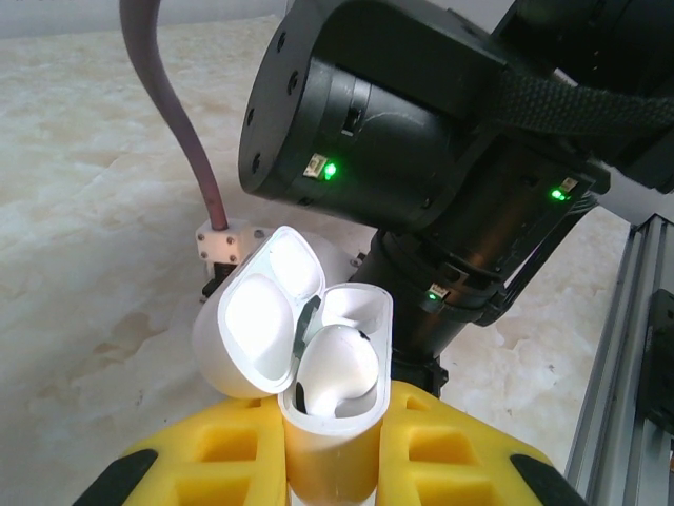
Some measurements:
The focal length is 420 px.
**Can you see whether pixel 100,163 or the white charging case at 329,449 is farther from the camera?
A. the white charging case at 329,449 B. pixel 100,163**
B

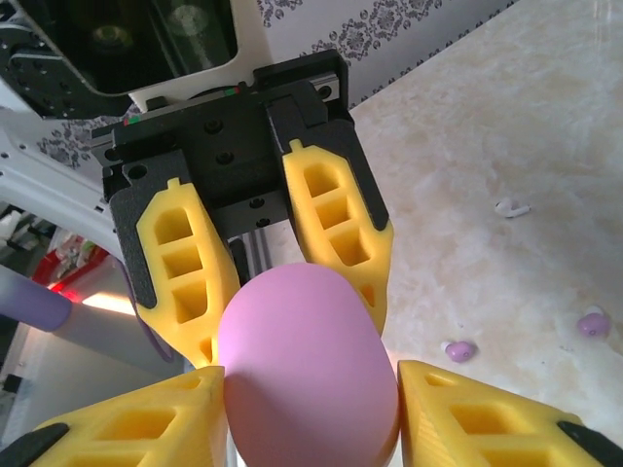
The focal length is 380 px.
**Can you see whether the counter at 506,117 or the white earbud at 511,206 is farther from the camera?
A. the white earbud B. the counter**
B

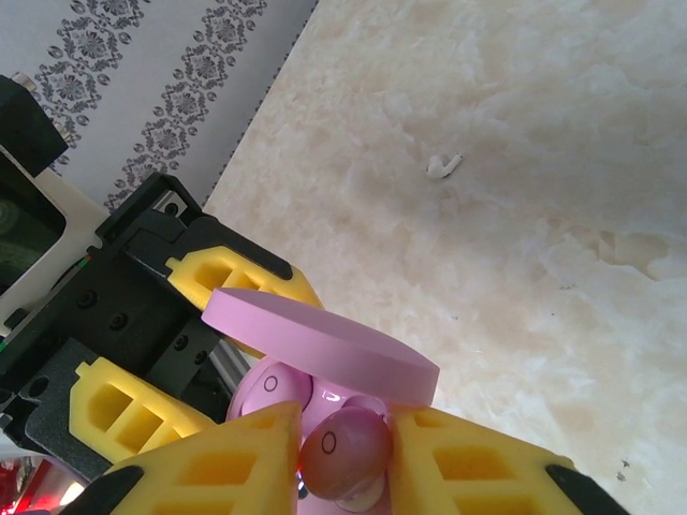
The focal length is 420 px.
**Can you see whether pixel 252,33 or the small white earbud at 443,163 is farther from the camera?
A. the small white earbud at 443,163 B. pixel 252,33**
B

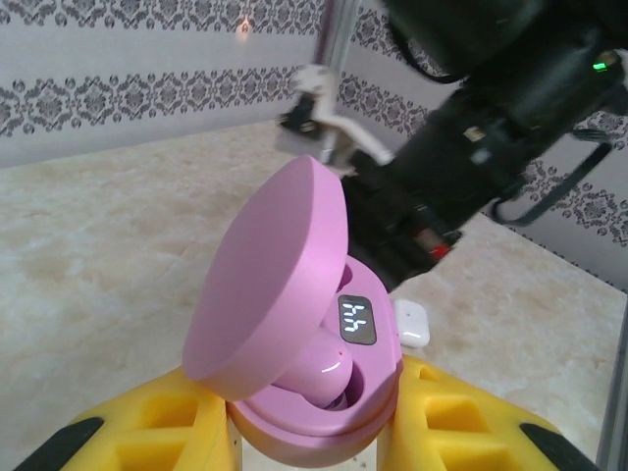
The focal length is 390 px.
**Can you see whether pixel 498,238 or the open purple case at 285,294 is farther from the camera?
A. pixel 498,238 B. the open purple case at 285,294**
A

